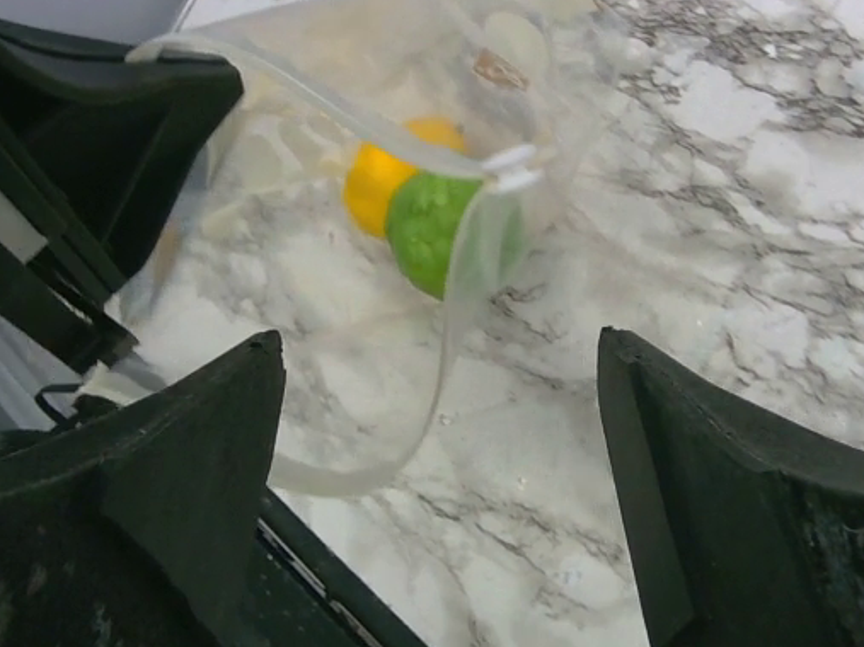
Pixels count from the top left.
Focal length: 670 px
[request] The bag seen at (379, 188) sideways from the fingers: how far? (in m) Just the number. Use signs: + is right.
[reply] -0.045
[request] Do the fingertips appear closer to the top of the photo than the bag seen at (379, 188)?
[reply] no
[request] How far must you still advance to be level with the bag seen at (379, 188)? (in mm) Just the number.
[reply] 200
